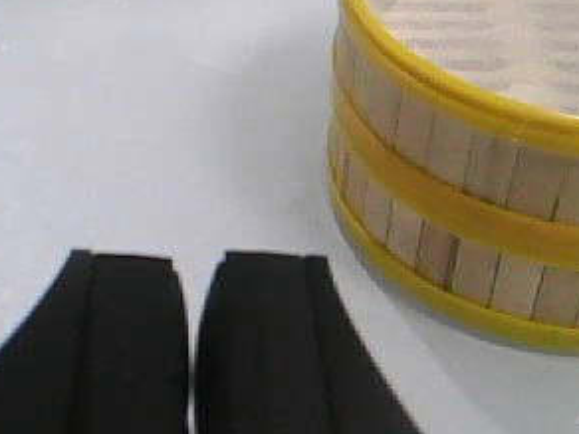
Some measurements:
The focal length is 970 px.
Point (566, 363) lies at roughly 45.5 cm from the camera.
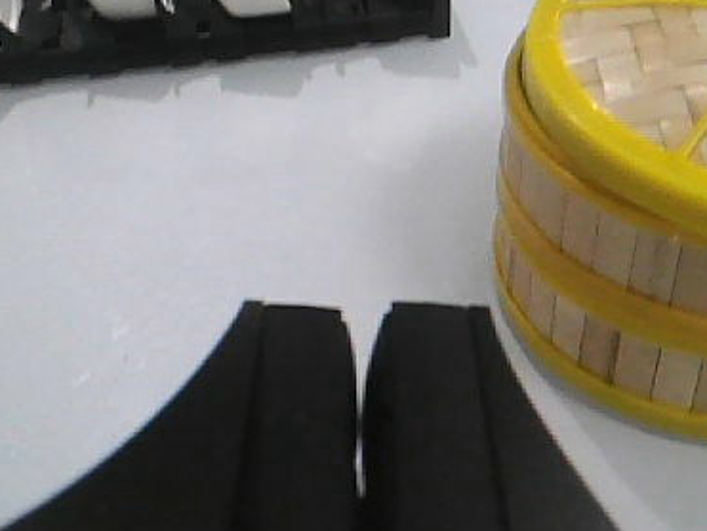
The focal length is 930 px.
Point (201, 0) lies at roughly 72.7 cm from the camera.
